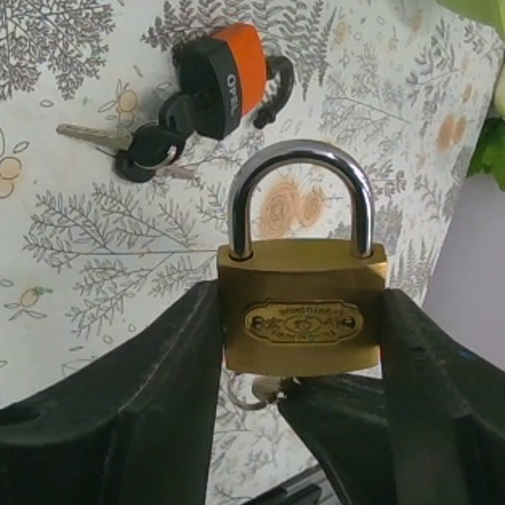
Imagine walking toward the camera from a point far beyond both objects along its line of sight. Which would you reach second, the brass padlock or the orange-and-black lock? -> the brass padlock
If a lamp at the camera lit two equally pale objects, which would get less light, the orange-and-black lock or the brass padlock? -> the orange-and-black lock
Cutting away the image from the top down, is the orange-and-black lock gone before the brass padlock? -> yes
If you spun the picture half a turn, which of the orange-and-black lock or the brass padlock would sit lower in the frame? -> the orange-and-black lock
